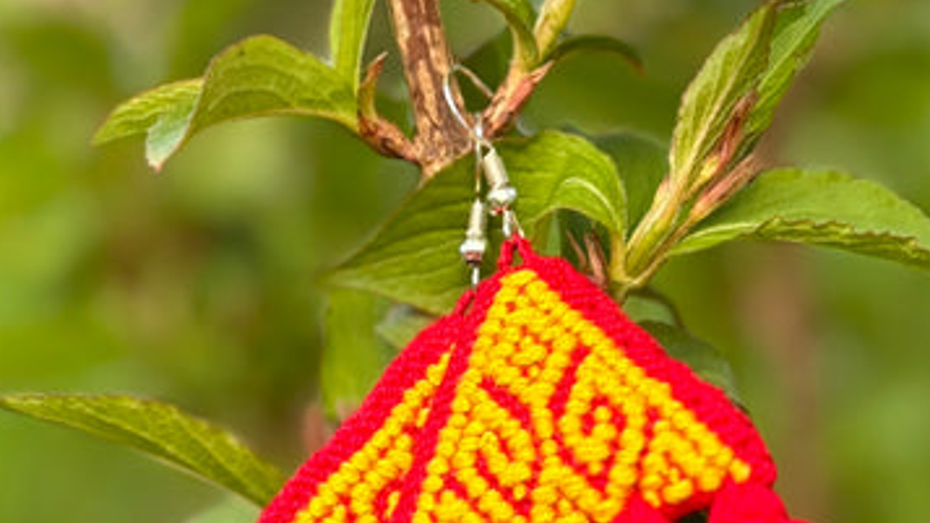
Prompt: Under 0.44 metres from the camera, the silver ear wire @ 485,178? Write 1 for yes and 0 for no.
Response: 1

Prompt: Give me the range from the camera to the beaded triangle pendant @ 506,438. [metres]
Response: 0.251 metres

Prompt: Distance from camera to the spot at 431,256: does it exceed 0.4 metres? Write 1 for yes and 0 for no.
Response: 0

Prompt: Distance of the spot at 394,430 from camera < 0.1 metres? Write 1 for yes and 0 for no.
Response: 0

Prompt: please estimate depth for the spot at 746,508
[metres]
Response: 0.245 metres

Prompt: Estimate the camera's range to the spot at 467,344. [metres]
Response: 0.257 metres

